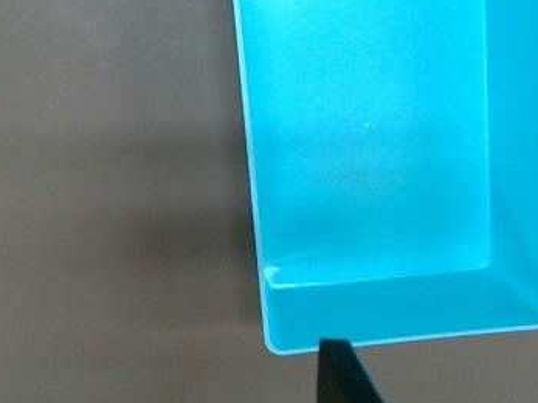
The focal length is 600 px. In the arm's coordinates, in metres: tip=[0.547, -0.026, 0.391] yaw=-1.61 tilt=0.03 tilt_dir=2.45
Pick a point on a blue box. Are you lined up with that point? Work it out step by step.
Blue box: pixel (402, 51)
Going straight down, the gripper lands at: (177, 141)
Offset right in the image ≈ 0.202 m
Offset up in the image ≈ 0.080 m
Image right, in the arm's axes = (cos(yaw), sin(yaw)) = (cos(-1.61), sin(-1.61)) = (-0.039, -0.999)
Image up, in the arm's axes = (-sin(yaw), cos(yaw)) = (0.999, -0.039)
Move = offset right * image right + offset up * image up = 0.202 * (-0.039, -0.999) + 0.080 * (0.999, -0.039) = (0.072, -0.205) m
New position = tip + move = (0.547, -0.026) + (0.072, -0.205) = (0.619, -0.231) m
Length of the move = sqrt(0.072^2 + (-0.205)^2) = 0.217 m
Lined up (within 0.02 m)? 0.217 >= 0.02, so no
